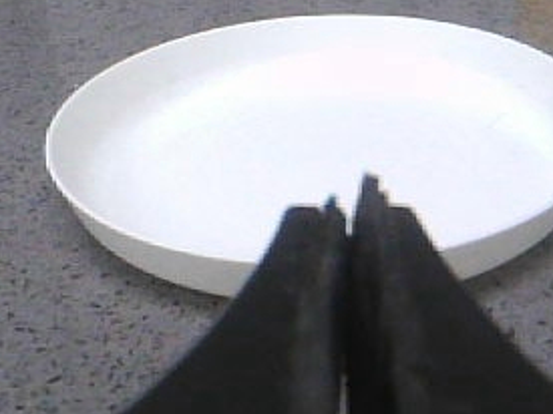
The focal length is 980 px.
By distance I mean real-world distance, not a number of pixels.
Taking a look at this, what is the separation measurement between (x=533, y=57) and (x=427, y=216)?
0.102m

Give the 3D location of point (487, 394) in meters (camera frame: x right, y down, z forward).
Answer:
(0.016, 0.014, 0.079)

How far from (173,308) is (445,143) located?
0.122 meters

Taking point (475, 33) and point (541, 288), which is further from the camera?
point (475, 33)

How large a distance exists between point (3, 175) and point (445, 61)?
0.174 metres

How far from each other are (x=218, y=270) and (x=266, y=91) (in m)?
0.145

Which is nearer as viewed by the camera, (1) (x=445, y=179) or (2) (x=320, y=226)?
(2) (x=320, y=226)

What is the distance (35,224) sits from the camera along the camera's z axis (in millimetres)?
320

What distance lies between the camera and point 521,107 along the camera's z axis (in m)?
0.360

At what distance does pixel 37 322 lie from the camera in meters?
0.274

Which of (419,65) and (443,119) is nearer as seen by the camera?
(443,119)

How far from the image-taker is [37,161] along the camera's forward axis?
358 mm

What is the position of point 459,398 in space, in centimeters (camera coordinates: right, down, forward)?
(1.4, 1.5, 7.8)

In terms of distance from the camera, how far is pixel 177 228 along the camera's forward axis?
30.7 centimetres

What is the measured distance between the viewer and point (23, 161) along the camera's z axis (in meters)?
0.359

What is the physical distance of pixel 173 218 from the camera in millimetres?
313

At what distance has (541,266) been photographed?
279 millimetres

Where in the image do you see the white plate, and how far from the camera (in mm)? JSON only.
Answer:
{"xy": [312, 125], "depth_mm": 367}
